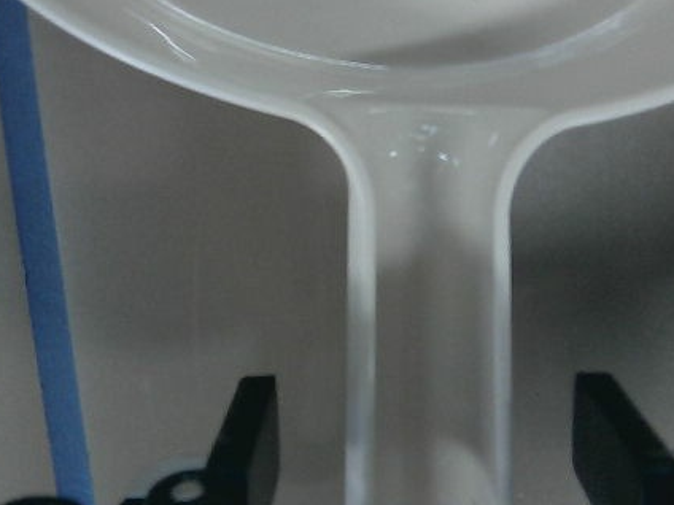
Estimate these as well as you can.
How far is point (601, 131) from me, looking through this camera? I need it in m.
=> About 0.208 metres
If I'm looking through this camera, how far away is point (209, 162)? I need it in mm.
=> About 202 millimetres
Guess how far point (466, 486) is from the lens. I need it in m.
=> About 0.152 metres
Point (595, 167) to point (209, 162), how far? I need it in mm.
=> About 109 millimetres
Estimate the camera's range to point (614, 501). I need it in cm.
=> About 12.5 centimetres
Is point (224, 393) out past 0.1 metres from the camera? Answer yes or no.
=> Yes
